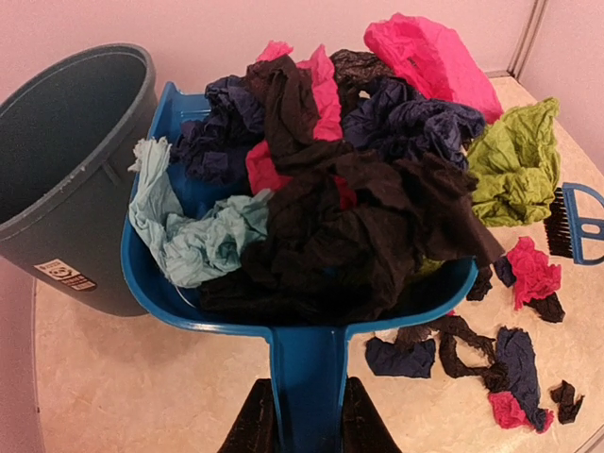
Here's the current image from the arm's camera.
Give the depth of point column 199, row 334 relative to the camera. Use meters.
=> 0.395 meters
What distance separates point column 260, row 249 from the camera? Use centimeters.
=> 9.0 centimeters
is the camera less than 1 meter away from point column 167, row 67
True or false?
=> True
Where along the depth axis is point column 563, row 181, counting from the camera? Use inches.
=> 19.4 inches
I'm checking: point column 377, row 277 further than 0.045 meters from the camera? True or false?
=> True
